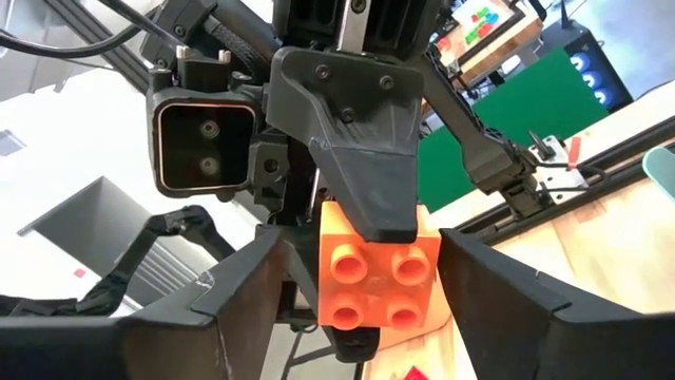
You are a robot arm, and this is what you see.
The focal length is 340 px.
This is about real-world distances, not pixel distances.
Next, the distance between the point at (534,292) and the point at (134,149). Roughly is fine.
466 centimetres.

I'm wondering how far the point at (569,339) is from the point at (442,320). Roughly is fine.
53 centimetres.

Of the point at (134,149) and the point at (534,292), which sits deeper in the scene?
The point at (134,149).

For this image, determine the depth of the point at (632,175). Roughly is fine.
48 centimetres.

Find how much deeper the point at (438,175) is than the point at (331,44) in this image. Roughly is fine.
148 centimetres.

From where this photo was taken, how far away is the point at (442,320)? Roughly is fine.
54 centimetres.

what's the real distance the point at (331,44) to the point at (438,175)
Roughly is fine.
156 centimetres.

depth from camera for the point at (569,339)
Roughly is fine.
6 centimetres.

